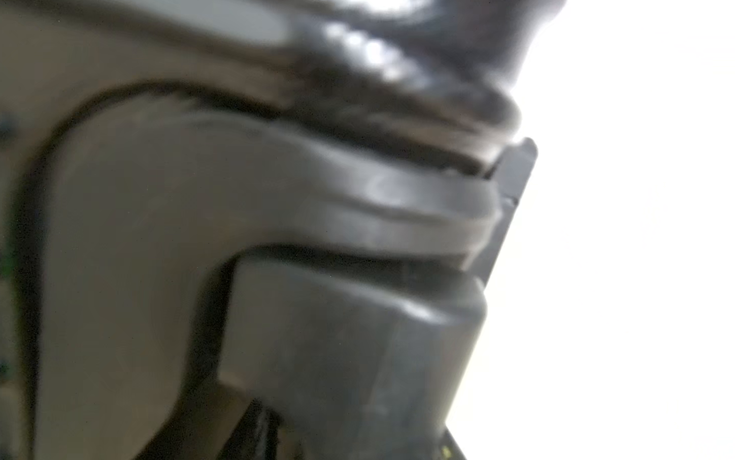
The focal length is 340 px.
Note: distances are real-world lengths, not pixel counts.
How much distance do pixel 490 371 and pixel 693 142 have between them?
185 mm

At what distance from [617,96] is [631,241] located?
86mm

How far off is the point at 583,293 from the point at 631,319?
0.034 m

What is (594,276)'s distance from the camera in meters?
0.239

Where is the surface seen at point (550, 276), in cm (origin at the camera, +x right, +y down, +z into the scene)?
(12.3, 2.9, 24.2)

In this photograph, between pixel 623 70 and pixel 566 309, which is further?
pixel 566 309

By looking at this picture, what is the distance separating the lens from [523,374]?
25.7cm

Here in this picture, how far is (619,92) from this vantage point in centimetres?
21.8

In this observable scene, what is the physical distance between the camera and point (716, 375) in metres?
0.241

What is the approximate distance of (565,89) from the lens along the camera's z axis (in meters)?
0.221

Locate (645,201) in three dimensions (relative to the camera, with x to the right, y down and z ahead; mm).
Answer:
(174, -17, 227)

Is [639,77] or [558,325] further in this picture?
[558,325]

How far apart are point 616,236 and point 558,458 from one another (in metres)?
0.158

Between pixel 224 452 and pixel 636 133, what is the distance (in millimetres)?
265

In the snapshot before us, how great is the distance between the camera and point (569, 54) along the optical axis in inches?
8.54

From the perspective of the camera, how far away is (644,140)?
0.221m

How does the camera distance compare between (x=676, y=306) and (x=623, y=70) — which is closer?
(x=623, y=70)

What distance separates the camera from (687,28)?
0.681 ft

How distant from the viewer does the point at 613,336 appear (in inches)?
9.64

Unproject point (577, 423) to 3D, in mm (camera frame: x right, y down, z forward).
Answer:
(148, 129, 259)

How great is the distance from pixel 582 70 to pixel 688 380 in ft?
0.665
